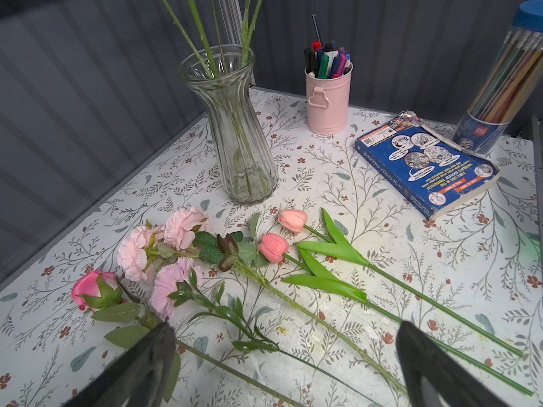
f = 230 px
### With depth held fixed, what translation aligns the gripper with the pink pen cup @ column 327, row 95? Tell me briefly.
Roughly 8.6 cm to the right and 6.2 cm up.

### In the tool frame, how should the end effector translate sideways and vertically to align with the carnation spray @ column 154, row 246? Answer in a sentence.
In the gripper's own frame, pointing the fingers straight at the carnation spray @ column 154, row 246 calls for a shift of 18.8 cm to the left and 11.6 cm down.

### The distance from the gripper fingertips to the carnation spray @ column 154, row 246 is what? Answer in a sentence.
It measures 30.5 cm.

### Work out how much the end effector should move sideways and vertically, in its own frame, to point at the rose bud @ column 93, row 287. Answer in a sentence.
In the gripper's own frame, pointing the fingers straight at the rose bud @ column 93, row 287 calls for a shift of 26.0 cm to the left and 14.9 cm down.

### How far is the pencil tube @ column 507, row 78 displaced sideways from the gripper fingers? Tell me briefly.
Roughly 31.3 cm to the right.

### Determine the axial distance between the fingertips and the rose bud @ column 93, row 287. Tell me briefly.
Approximately 16.8 cm.

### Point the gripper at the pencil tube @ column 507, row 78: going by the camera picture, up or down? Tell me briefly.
Up from the camera's view.

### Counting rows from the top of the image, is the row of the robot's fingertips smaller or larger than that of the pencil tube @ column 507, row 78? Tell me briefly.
The row number is larger for the robot's fingertips.

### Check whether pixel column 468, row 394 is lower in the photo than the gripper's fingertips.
Yes.

